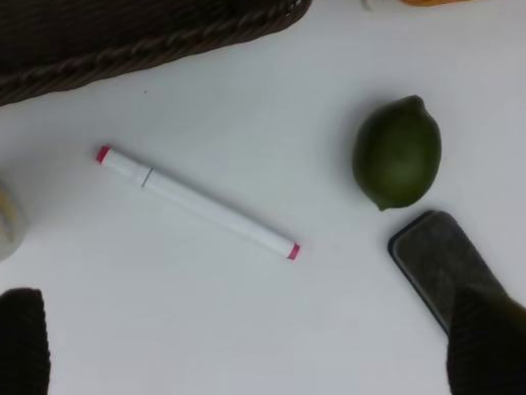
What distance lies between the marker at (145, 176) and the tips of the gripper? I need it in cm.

31.6 cm

